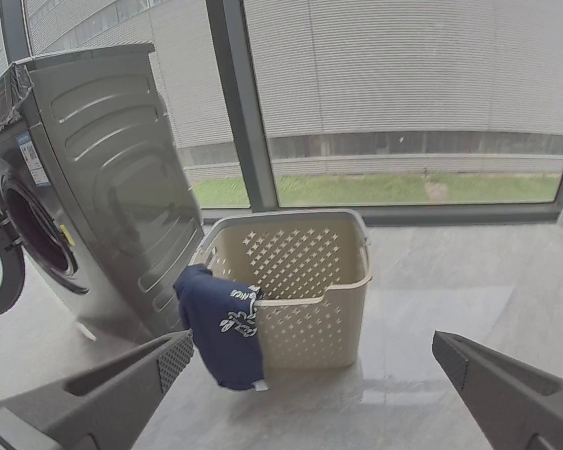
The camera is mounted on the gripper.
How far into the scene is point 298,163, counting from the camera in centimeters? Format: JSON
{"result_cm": 111.2}

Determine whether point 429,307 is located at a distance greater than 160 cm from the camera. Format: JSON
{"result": false}

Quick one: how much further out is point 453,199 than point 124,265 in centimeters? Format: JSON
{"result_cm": 45.5}

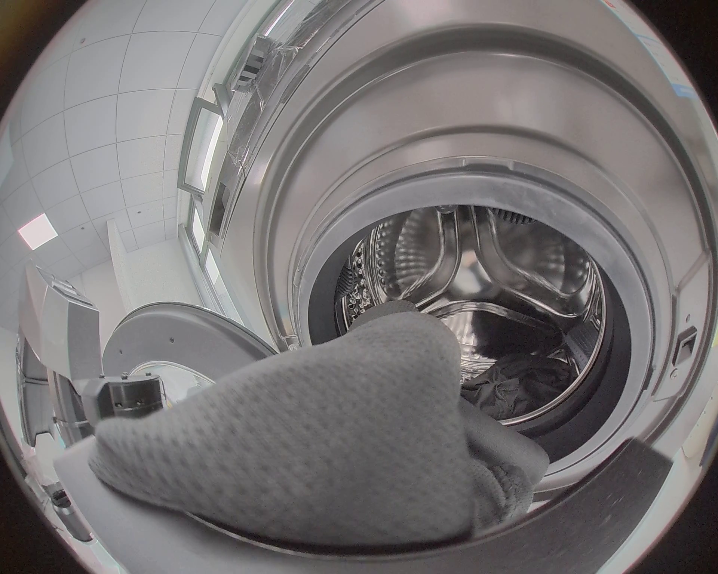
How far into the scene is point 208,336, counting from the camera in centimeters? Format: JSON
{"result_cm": 20.9}

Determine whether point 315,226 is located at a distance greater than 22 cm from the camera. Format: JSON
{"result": false}

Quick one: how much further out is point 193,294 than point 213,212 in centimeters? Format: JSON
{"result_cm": 257.5}

